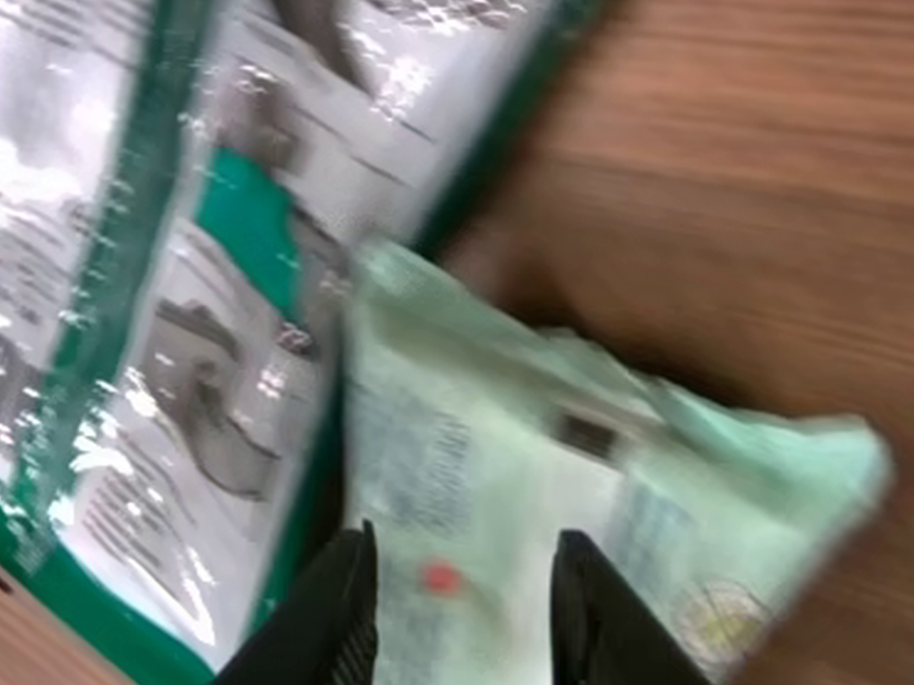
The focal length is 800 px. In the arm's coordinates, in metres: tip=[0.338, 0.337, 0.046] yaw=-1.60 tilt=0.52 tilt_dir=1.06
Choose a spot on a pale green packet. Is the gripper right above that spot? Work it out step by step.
Pale green packet: at (594, 476)
Going straight down, the gripper lands at: (523, 499)
Offset right in the image: about 0.009 m
Offset up in the image: about 0.004 m
Image right, in the arm's axes = (cos(yaw), sin(yaw)) = (cos(-1.60), sin(-1.60)) = (-0.029, -1.000)
Image up, in the arm's axes = (-sin(yaw), cos(yaw)) = (1.000, -0.029)
Move = offset right * image right + offset up * image up = 0.009 * (-0.029, -1.000) + 0.004 * (1.000, -0.029) = (0.004, -0.009) m
New position = tip + move = (0.338, 0.337) + (0.004, -0.009) = (0.342, 0.328) m
Distance to move = sqrt(0.004^2 + (-0.009)^2) = 0.010 m
Lined up (within 0.02 m)? 0.010 < 0.02, so yes
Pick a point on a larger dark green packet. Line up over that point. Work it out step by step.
Larger dark green packet: at (151, 255)
Going straight down, the gripper lands at: (523, 499)
Offset right in the image: about -0.099 m
Offset up in the image: about 0.022 m
Image right, in the arm's axes = (cos(yaw), sin(yaw)) = (cos(-1.60), sin(-1.60)) = (-0.029, -1.000)
Image up, in the arm's axes = (-sin(yaw), cos(yaw)) = (1.000, -0.029)
Move = offset right * image right + offset up * image up = -0.099 * (-0.029, -1.000) + 0.022 * (1.000, -0.029) = (0.025, 0.098) m
New position = tip + move = (0.338, 0.337) + (0.025, 0.098) = (0.363, 0.435) m
Distance to move = sqrt(0.025^2 + 0.098^2) = 0.101 m
Lined up before moving (within 0.02 m)? 0.101 >= 0.02, so no
